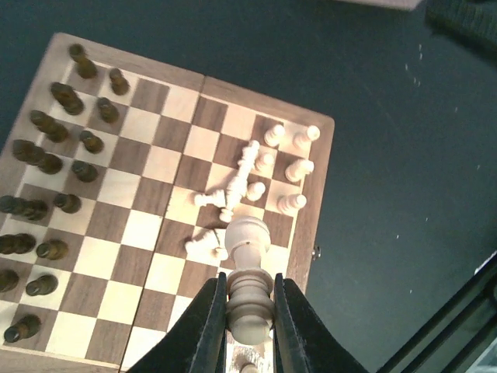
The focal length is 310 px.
Input: How broad is the dark brown round-based chessman near (x=28, y=325)?
Output: 1.4 cm
Input: From where this photo was taken, how far away is the dark brown round-based chessman near (x=28, y=325)?
Options: 39.6 cm | 70.2 cm | 22.4 cm
Output: 22.4 cm
Input: Depth estimate for the board near (x=128, y=277), please.
Options: 89.5 cm | 47.8 cm | 167.8 cm | 25.5 cm
Output: 25.5 cm
